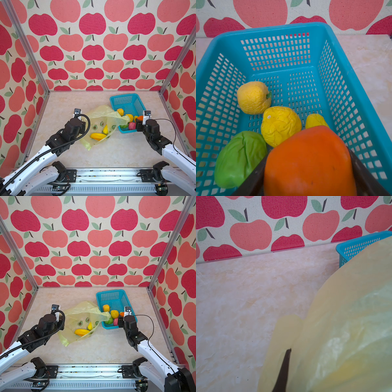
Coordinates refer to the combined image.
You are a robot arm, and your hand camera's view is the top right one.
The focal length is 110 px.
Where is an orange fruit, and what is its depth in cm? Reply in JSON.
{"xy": [309, 149], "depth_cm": 7.2}
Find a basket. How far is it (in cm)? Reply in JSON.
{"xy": [270, 28], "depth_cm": 25.8}
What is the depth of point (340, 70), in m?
0.201
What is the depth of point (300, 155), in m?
0.069
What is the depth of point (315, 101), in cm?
27.0
